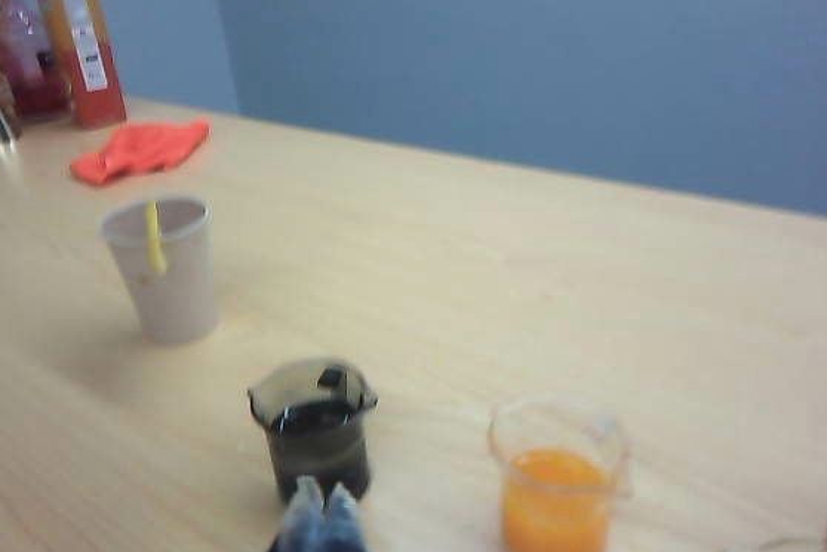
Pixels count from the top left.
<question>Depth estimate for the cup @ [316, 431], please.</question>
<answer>32.6 centimeters.</answer>
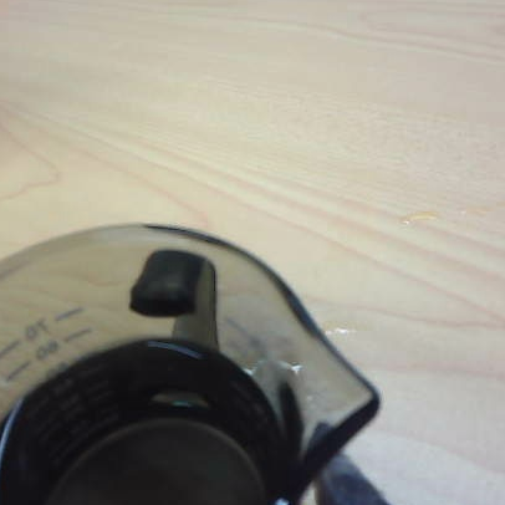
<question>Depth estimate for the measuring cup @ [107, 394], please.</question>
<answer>14.1 centimeters.</answer>
